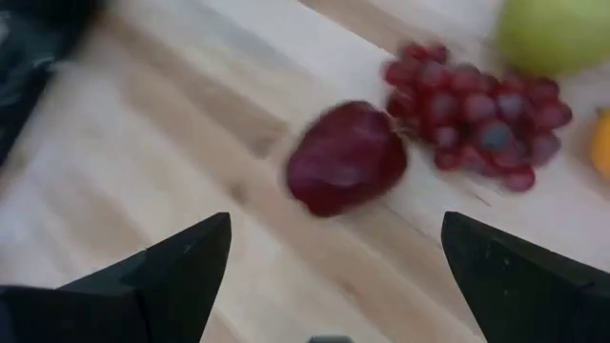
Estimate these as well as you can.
In the wrist-mounted camera's picture, how far above or below the tool's aim does the yellow-green fruit at (x=554, y=31) appear in m? Answer in a sentence. Answer: In the gripper's frame, the yellow-green fruit at (x=554, y=31) sits relative to its pointing line, up or down, at 0.069 m up.
If the gripper were to line up with the yellow-green fruit at (x=554, y=31), would it shift left or right? Answer in a sentence. Answer: From the hand's current position, the yellow-green fruit at (x=554, y=31) is to the right.
How far should I advance the hand so its fingertips are level with the yellow-green fruit at (x=554, y=31) in m? Answer in a sentence. Answer: Depth-wise, along the approach, the yellow-green fruit at (x=554, y=31) lies in front of the fingers by 0.082 m.
